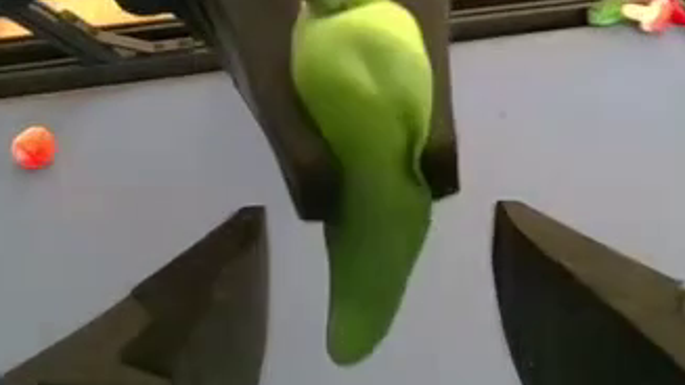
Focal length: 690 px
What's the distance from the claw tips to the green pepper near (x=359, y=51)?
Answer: Roughly 1.6 inches.
